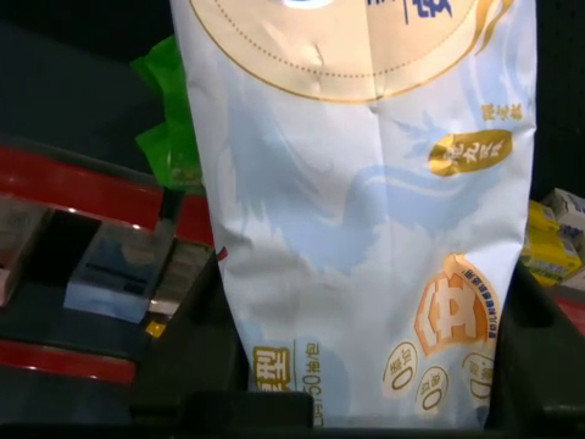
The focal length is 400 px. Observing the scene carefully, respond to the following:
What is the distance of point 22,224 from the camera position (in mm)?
669

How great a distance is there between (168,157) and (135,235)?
1.410ft

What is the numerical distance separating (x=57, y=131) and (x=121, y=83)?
0.084 meters

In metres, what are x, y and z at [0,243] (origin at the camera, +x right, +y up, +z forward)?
(-0.448, -0.037, 0.649)

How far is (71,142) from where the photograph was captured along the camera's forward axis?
0.335m

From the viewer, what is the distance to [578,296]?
420 millimetres

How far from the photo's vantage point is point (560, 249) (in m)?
0.389

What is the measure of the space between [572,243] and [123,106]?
480 mm

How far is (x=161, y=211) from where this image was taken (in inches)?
13.64

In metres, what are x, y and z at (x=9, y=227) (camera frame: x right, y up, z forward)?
(-0.446, -0.013, 0.664)

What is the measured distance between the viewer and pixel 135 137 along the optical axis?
0.359 m

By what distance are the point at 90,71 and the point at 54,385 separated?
0.799 meters

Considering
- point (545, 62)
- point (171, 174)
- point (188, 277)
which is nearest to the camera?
point (171, 174)

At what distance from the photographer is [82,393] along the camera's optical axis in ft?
3.037

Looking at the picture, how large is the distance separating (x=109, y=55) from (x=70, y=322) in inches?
16.91

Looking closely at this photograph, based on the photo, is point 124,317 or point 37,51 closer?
point 37,51

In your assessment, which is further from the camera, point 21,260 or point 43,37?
point 21,260

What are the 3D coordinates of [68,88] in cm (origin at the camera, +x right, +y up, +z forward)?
(-19.8, 11.6, 37.0)

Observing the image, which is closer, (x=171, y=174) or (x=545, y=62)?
(x=171, y=174)

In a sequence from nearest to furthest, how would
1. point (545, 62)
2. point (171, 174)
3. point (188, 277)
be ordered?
point (171, 174)
point (545, 62)
point (188, 277)

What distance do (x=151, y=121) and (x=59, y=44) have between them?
4.78 inches

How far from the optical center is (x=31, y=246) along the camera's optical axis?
666mm

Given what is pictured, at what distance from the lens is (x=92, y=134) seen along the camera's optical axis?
347 millimetres
